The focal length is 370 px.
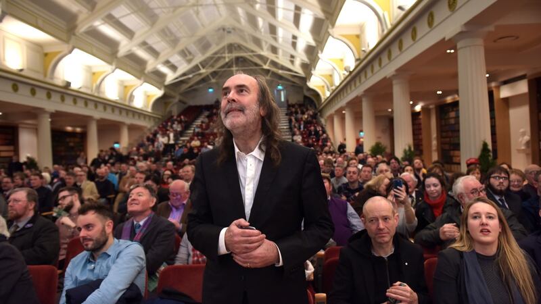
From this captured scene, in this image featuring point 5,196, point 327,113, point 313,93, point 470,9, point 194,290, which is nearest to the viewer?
point 194,290

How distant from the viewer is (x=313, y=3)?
14.9m

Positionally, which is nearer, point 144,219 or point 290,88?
point 144,219

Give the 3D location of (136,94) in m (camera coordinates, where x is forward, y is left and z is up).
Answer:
(29.41, 10.65, 4.61)

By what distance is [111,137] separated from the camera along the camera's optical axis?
98.1 feet

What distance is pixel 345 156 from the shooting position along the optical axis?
12516mm

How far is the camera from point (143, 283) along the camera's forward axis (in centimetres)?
276

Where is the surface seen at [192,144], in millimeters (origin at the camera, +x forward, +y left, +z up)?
(16984, 3598, 358)

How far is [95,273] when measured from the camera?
2639 mm

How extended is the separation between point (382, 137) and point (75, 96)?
20536 mm

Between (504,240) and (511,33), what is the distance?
756cm

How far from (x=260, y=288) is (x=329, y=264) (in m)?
1.72

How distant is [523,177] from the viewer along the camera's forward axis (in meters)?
5.24

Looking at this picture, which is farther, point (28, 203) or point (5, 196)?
point (5, 196)

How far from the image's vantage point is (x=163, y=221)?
3.63 meters

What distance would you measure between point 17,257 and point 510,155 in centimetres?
1631

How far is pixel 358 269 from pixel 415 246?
0.43 m

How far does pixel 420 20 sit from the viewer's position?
28.3 feet

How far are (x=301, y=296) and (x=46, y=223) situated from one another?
335 centimetres

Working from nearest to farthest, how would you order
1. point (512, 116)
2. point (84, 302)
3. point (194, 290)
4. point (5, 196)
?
point (84, 302) → point (194, 290) → point (5, 196) → point (512, 116)

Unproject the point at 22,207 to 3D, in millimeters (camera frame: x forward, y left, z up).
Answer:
(3746, 2518, -560)

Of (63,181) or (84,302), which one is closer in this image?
(84,302)

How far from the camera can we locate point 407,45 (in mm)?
9469
